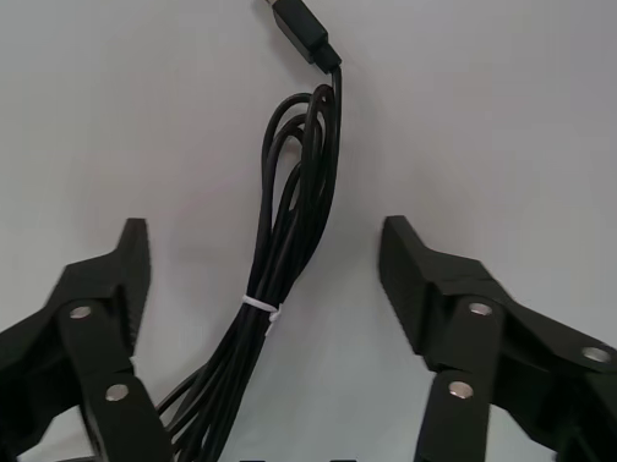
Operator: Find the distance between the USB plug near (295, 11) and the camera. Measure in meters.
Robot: About 0.151 metres
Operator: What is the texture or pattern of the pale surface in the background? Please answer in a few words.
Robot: Smooth and plain
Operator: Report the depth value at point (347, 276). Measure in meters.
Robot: About 0.175 metres
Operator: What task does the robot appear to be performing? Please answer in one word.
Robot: Grasping
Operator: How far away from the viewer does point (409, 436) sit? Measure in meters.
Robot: About 0.182 metres
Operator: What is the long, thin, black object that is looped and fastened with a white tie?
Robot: It is a bundled cable.
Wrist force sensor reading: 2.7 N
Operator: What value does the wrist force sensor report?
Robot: The wrist force sensor reports 2.7 N.
